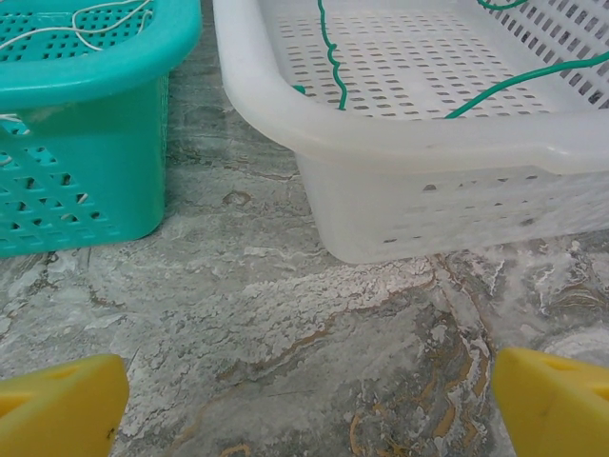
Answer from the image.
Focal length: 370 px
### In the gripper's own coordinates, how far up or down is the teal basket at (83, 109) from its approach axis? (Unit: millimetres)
up by 59 mm

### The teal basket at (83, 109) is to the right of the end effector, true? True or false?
false

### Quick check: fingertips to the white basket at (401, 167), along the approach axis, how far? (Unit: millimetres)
25 mm

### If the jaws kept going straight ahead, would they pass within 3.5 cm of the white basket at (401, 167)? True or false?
false

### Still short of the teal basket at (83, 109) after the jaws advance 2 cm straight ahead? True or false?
true

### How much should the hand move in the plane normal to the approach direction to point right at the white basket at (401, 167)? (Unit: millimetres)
right by 24 mm, up by 45 mm

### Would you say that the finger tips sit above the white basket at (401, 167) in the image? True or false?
false

